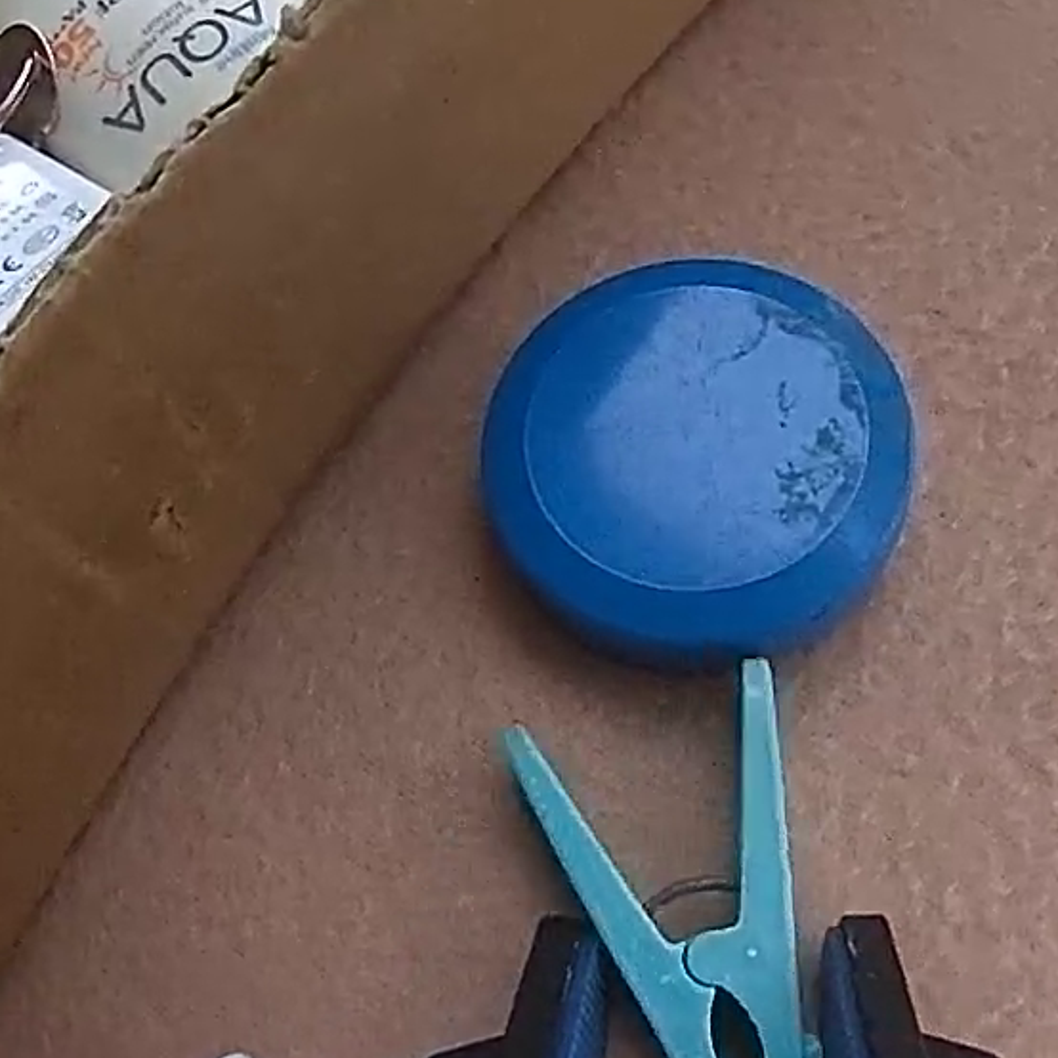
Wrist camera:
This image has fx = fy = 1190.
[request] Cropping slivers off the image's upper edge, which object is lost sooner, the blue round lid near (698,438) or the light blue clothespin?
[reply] The blue round lid.
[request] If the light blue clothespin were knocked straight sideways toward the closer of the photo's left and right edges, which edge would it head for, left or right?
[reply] Right.
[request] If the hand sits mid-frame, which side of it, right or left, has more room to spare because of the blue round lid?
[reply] Left.
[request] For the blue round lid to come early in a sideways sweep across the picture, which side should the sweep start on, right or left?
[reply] Right.
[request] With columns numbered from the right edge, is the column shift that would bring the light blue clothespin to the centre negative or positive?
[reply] Positive.
